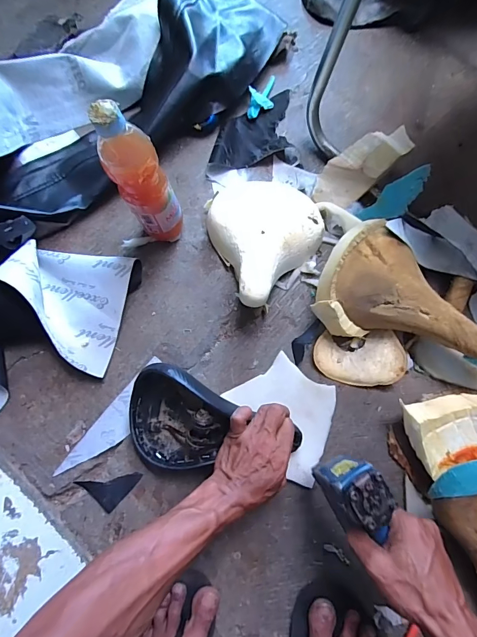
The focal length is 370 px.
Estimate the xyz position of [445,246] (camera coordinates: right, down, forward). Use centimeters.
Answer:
(32.1, -11.1, 57.8)

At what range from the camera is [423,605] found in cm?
33.3

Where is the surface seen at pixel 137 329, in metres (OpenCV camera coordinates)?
(-0.156, 0.017, 0.577)

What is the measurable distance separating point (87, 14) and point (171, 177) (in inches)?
15.26

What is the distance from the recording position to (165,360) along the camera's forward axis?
57.0 centimetres

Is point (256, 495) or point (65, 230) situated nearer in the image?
point (256, 495)

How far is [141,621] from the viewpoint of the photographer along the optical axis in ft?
1.09

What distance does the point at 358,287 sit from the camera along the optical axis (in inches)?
20.50

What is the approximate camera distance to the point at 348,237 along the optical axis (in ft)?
1.76

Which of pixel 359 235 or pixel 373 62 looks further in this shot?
pixel 373 62

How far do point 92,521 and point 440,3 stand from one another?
3.477ft

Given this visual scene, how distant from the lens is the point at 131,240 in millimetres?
598

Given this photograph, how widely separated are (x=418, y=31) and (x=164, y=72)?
50.3cm

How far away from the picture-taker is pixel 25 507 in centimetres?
51.4

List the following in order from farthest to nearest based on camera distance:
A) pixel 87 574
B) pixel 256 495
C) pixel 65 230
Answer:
pixel 65 230, pixel 256 495, pixel 87 574

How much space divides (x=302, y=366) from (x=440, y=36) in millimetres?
694

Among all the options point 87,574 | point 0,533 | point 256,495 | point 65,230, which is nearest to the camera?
point 87,574

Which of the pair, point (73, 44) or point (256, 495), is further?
point (73, 44)

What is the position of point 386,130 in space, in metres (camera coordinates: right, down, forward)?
(0.262, -0.331, 0.657)

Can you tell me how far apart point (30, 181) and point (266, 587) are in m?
0.71

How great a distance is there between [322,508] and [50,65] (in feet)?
2.63

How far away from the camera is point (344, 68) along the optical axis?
0.69 metres

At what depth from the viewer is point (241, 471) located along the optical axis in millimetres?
451
